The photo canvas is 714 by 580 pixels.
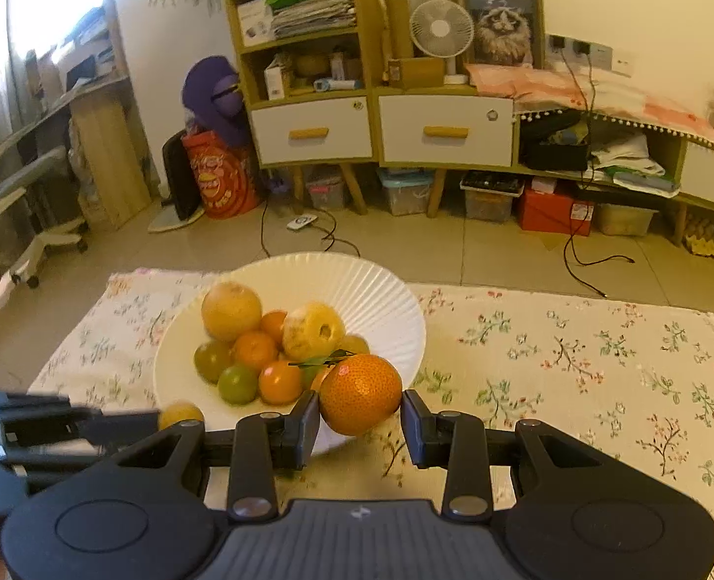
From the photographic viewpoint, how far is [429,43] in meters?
0.87

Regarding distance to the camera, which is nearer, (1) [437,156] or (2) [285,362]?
(2) [285,362]

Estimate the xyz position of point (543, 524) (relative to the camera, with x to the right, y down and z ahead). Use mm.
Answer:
(31, 38, 45)

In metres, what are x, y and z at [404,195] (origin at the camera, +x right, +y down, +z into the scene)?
(0.145, -0.294, 1.110)

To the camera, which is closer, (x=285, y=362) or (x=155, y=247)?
(x=285, y=362)

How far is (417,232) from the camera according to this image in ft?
3.51

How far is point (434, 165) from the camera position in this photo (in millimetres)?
990

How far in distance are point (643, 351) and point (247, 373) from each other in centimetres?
33.1

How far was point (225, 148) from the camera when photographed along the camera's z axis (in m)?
1.17

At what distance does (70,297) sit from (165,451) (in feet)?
4.87

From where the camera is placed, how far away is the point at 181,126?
1406mm

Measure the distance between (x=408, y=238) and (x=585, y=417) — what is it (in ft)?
2.85

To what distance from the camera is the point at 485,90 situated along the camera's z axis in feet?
2.67

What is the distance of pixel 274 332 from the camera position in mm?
287

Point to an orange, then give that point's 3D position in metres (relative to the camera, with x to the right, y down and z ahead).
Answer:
(361, 392), at (0.002, 0.037, 0.130)

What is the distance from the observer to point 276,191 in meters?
1.20

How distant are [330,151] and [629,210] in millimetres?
946

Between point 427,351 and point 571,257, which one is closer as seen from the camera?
point 427,351
